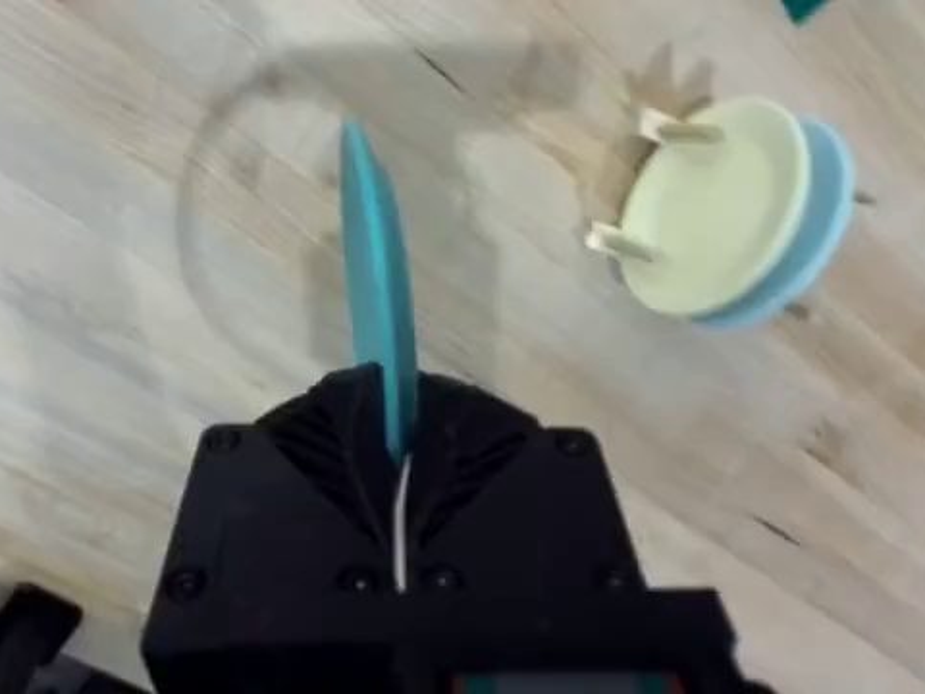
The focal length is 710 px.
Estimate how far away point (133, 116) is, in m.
0.375
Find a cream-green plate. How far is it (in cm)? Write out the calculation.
Location: (719, 193)
Edge pixels: (634, 293), (796, 123)
Apparent size = √((796 - 634)² + (293 - 123)²) = 235 px
Actual size ≈ 11.1 cm
Depth = focal length × actual size / apparent size = 710 × 11.1 / 235 = 33.5 cm
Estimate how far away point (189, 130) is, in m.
0.380
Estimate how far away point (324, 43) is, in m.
0.374
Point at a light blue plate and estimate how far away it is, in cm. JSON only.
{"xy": [792, 276], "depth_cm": 32.4}
